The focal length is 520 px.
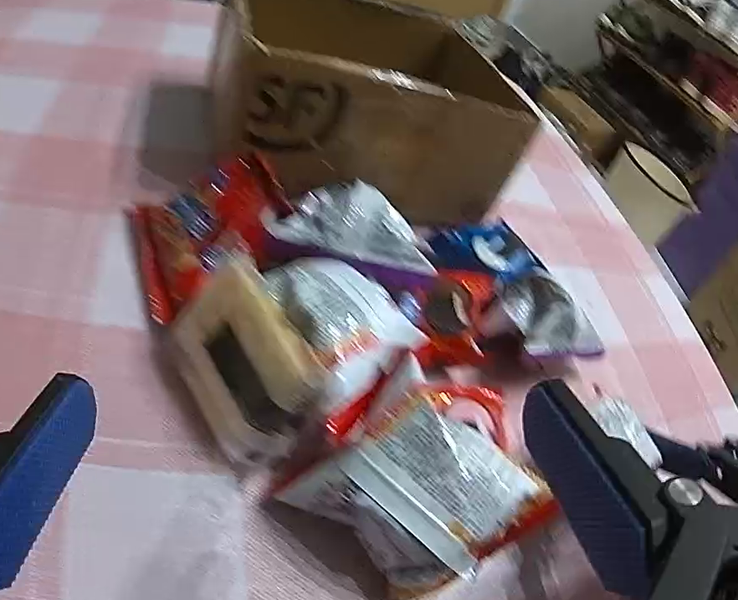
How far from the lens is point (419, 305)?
328 mm

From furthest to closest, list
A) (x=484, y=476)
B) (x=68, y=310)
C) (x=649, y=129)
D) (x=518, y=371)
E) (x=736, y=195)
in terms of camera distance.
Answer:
(x=649, y=129) > (x=736, y=195) > (x=518, y=371) > (x=68, y=310) > (x=484, y=476)

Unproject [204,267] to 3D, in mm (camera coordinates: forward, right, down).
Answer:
(278, -91, -17)

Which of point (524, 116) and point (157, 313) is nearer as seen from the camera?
point (157, 313)

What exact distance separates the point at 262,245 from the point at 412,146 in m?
0.150

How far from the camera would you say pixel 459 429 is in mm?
230

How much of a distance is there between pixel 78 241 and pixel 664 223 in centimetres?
171.0

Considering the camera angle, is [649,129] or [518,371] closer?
[518,371]

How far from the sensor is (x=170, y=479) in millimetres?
238

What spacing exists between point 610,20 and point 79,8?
7.822 feet

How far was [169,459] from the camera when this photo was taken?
24.5cm

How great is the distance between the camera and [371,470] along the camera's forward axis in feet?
0.711

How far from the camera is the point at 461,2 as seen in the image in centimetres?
292.9

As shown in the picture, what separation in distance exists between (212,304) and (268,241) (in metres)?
0.065

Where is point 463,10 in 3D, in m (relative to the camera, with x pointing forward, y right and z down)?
(2.975, 0.668, -1.863)

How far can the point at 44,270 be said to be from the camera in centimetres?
28.4

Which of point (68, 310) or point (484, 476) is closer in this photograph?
point (484, 476)

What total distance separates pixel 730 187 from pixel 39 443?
2.093 metres

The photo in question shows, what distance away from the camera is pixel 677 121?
75.99 inches

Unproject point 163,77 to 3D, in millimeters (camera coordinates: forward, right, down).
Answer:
(466, -209, -226)

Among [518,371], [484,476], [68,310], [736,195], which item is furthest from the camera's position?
[736,195]

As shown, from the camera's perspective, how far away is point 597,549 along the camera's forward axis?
0.084 meters

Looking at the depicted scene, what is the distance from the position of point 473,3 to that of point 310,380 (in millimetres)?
3442
